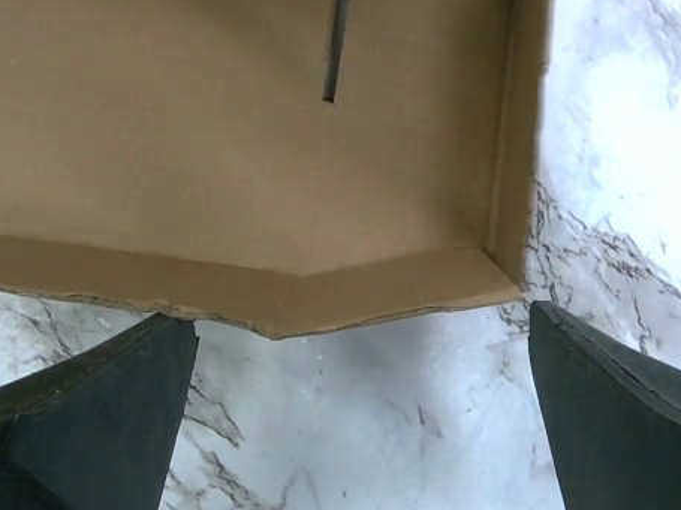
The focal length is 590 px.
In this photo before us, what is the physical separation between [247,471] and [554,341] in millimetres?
130

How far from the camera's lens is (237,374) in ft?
0.69

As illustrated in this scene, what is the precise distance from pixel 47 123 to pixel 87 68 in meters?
0.02

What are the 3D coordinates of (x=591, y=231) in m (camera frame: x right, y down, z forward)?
(0.099, -0.009, 0.223)

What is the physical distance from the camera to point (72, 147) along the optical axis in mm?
198

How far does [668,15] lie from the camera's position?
0.23m

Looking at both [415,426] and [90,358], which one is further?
[415,426]

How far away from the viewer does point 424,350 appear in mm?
215

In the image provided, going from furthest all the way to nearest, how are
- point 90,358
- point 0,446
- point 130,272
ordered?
1. point 130,272
2. point 90,358
3. point 0,446

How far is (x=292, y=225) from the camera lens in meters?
0.20

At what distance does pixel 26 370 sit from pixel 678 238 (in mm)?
247

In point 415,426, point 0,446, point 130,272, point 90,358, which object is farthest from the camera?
point 415,426

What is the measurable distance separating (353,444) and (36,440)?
14.3cm

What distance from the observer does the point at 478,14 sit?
21.0 centimetres

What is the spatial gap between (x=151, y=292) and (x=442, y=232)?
9.9 cm

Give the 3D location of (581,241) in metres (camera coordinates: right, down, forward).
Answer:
(0.094, -0.005, 0.223)

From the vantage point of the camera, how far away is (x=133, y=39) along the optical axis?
0.20 metres

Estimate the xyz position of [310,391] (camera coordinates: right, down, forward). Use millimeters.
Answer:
(-10, 48, 211)

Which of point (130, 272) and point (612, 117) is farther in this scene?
point (612, 117)

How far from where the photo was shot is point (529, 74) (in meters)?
0.20

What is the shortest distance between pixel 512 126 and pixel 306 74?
7.6 cm

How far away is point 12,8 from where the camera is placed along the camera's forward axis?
0.20 m

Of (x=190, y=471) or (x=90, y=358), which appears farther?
(x=190, y=471)
